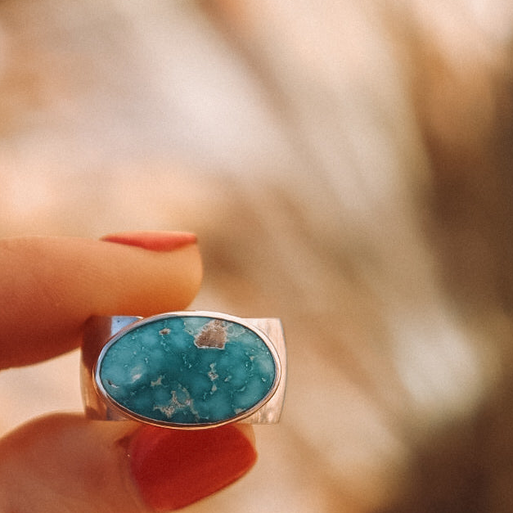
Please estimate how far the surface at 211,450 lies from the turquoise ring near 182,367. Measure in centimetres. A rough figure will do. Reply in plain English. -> 1 centimeter
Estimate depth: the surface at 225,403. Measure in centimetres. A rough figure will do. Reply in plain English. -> Approximately 14 centimeters.
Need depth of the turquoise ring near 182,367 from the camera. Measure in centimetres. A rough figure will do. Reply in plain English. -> Roughly 14 centimeters.
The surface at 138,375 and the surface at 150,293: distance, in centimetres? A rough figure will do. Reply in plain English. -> I'd say 2 centimeters.
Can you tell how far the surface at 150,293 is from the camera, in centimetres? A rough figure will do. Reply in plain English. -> The surface at 150,293 sits about 15 centimeters away.
